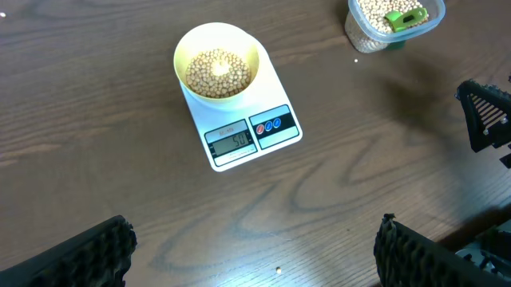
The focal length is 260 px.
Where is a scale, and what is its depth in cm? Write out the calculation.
Location: (247, 127)
Edges: (194, 120), (280, 84)
Size in the image = √((280 - 194)² + (120 - 84)²) = 93 px
Real size ≈ 14.9 cm
Depth = focal length × real size / size in the image = 260 × 14.9 / 93 = 41.7 cm
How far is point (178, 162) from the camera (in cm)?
39.5
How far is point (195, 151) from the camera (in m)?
0.402
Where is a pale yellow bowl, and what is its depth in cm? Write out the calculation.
Location: (211, 36)
Edges: (175, 52), (256, 72)
Size in the image = √((256 - 175)² + (72 - 52)²) = 83 px
Real size ≈ 11.8 cm
Depth = focal length × real size / size in the image = 260 × 11.8 / 83 = 37.0 cm
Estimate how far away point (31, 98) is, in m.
0.396
